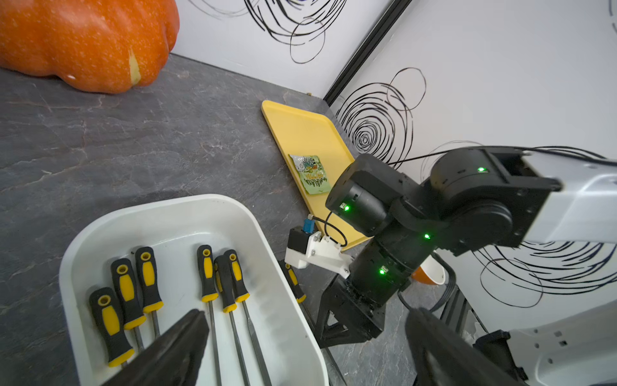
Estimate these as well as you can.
Please identify which of the handle at x=103, y=300 and the green packet is closest to the gripper fingertips. the handle
How much more must the gripper move forward for its fingers to be level with the white storage box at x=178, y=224? Round it. about 6 in
how much left or right till im lined up with the white storage box
Round it. left 6 in
